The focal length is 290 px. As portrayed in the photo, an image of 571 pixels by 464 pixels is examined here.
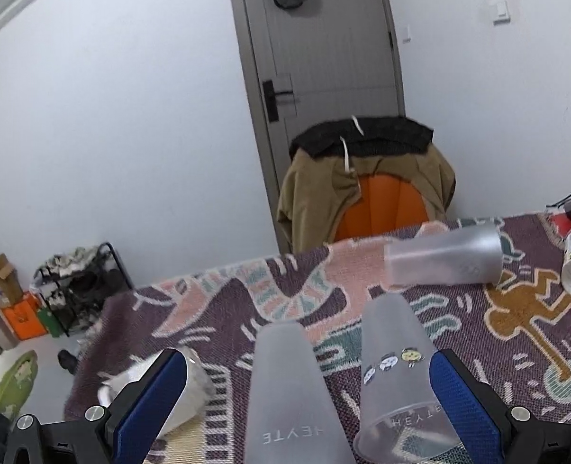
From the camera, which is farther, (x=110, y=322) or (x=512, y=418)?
(x=110, y=322)

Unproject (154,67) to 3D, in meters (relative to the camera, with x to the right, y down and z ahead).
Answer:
(-0.694, -0.881, 1.246)

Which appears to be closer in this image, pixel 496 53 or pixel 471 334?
pixel 471 334

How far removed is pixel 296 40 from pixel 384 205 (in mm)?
1019

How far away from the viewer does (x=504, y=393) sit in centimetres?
17.7

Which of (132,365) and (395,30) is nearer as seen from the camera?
(132,365)

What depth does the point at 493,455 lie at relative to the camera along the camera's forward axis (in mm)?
45

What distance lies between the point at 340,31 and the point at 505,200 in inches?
46.57

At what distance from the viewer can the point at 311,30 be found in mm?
1277

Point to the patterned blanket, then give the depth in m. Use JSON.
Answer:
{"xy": [541, 363], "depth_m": 0.185}

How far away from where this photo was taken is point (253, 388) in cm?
19.8

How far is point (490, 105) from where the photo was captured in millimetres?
842

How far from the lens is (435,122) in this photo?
49.23 inches

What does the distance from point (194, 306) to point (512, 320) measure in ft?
1.323

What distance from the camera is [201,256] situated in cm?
170.7

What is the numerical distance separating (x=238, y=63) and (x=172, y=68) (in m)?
0.341

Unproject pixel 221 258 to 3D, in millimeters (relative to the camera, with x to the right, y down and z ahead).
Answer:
(-388, 156, 1734)

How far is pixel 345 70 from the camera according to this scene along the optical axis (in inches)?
54.69
